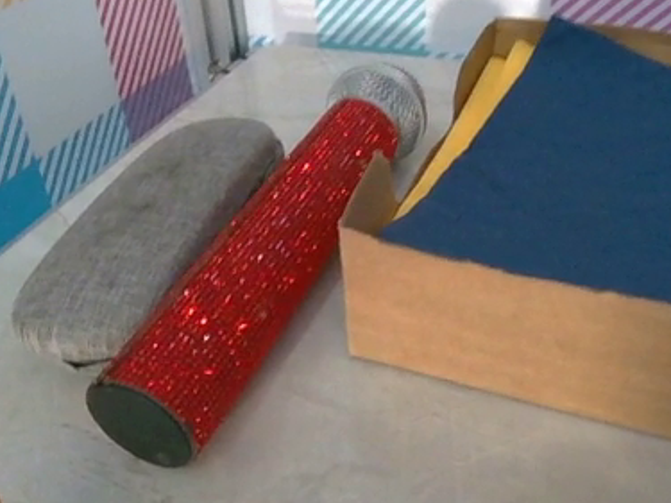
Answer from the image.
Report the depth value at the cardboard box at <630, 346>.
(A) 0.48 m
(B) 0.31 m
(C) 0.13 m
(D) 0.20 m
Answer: (D) 0.20 m
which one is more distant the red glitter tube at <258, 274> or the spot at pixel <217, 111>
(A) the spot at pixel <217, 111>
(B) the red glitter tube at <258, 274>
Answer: (A) the spot at pixel <217, 111>
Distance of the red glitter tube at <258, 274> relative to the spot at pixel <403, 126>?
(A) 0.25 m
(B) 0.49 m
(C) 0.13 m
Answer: (C) 0.13 m
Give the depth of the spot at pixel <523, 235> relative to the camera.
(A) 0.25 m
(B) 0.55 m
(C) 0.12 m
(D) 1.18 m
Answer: (A) 0.25 m
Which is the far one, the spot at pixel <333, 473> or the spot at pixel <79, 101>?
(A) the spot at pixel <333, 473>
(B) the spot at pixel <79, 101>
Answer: (B) the spot at pixel <79, 101>
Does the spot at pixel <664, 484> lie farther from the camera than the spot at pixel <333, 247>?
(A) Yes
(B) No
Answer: (B) No
